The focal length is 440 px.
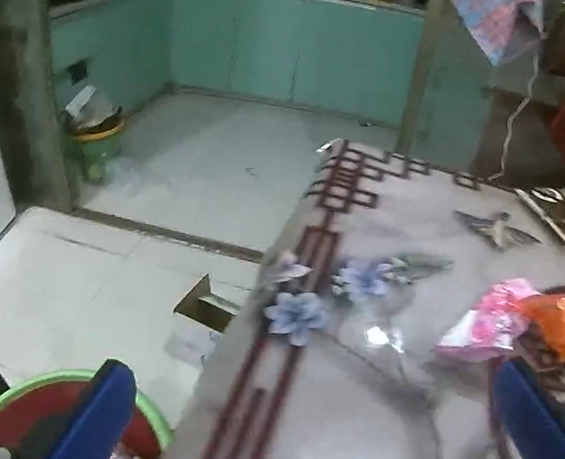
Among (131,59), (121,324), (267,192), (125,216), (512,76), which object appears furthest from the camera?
(131,59)

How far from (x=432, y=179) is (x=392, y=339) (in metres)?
0.34

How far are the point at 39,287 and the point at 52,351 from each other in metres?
0.29

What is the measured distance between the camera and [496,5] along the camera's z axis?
823mm

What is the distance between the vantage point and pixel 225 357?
385 mm

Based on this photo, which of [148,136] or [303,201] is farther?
[148,136]

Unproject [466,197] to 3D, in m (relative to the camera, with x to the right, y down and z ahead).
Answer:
(0.276, -0.049, 0.629)

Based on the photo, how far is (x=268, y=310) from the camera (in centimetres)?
42.5

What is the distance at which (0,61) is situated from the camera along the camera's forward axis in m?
1.37

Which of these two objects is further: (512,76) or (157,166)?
(157,166)

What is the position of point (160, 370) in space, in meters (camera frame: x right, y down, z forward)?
(-0.351, 0.398, 1.185)

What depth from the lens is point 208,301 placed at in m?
1.18

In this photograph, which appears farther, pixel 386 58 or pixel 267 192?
pixel 386 58

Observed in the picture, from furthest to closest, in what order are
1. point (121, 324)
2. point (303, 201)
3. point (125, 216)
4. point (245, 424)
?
point (125, 216), point (121, 324), point (303, 201), point (245, 424)

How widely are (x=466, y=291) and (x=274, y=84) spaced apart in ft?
7.83

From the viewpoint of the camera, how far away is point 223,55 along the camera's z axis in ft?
8.53

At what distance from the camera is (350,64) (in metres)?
2.43

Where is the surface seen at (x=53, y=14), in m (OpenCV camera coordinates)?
(-0.964, -0.886, 1.504)

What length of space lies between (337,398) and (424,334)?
11.9cm

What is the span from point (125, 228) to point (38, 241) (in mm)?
367

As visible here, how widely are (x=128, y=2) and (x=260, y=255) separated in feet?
4.96

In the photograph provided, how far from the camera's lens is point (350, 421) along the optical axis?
33.5 cm

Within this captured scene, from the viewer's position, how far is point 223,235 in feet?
5.49
